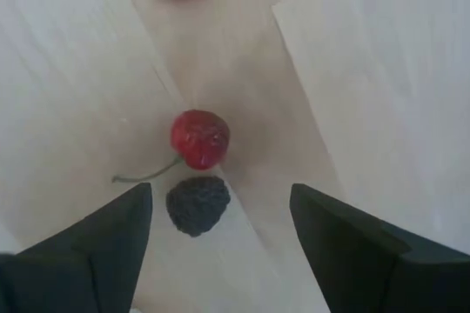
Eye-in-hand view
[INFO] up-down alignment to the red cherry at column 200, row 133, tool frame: up by 0.027 m
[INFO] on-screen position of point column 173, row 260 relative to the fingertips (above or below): below
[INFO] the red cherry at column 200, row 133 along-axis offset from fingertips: 0.006 m
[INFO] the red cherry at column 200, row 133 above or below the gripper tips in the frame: above
